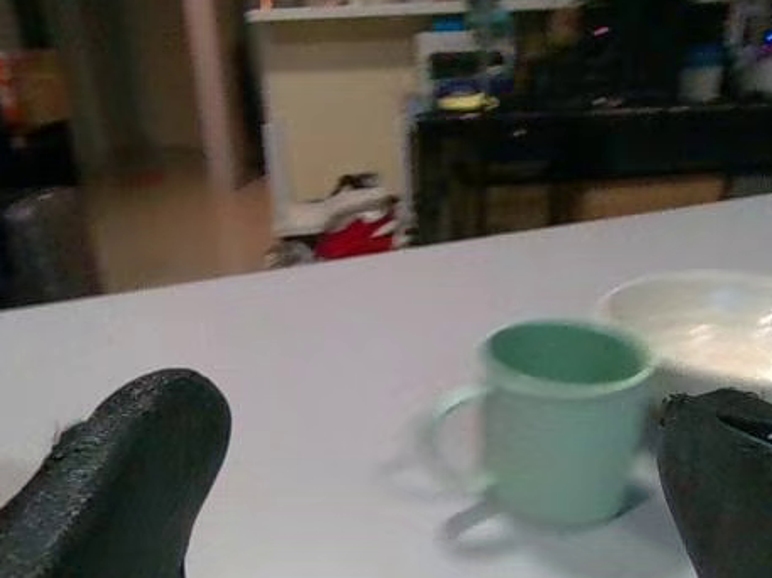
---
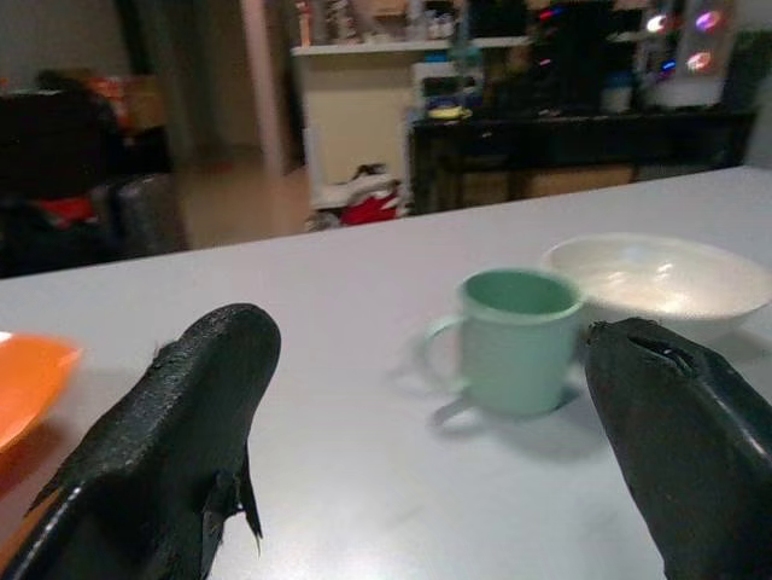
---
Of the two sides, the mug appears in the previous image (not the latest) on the right.
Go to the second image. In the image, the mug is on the right.
